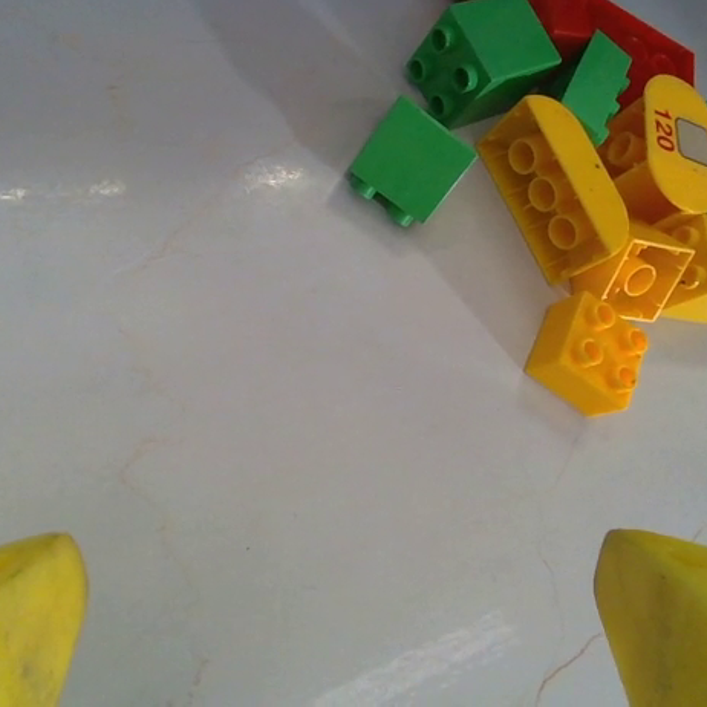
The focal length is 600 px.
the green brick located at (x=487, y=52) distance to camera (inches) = 8
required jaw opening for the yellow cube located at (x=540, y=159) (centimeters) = 4
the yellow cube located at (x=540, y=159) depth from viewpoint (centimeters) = 22
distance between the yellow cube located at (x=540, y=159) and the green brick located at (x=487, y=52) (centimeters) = 4
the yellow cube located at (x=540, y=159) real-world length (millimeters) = 63
